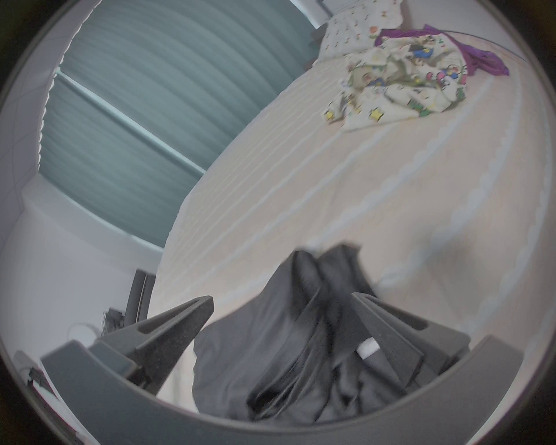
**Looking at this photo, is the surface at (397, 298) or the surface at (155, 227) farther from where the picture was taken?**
The surface at (155, 227).

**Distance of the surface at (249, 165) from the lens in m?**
0.458 meters.

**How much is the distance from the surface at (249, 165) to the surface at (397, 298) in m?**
0.476 meters.

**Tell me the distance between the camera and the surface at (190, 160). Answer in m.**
1.324 meters.

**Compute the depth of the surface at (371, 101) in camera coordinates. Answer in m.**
0.180 meters.

